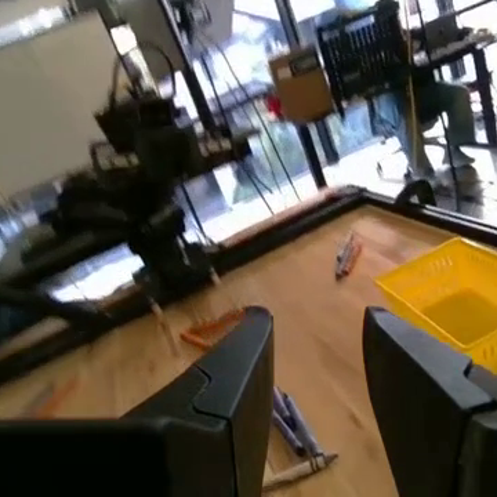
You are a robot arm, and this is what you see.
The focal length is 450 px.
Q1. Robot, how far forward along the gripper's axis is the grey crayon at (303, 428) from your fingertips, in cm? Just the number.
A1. 22

